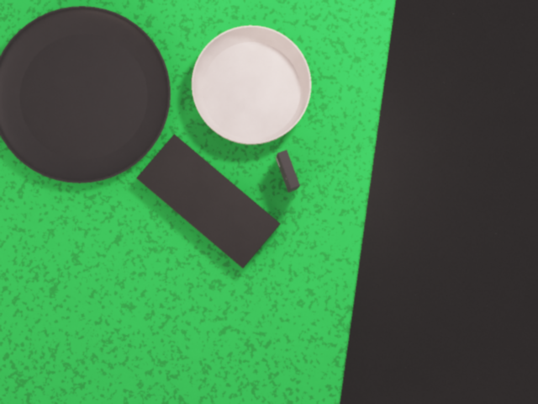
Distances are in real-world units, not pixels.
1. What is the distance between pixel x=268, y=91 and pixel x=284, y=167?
About 11.1 cm
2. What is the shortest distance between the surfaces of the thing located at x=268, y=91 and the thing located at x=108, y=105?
About 2.8 cm
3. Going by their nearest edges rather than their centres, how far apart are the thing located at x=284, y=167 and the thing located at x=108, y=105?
About 13.6 cm
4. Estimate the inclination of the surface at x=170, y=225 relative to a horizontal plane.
About 0°
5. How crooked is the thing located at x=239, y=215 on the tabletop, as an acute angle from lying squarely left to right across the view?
About 40°
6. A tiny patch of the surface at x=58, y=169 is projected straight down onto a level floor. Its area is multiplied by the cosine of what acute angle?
About 22°
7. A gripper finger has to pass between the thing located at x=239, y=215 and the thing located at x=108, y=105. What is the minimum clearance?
About 0.9 cm
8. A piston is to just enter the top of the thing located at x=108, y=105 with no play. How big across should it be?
About 20.5 cm
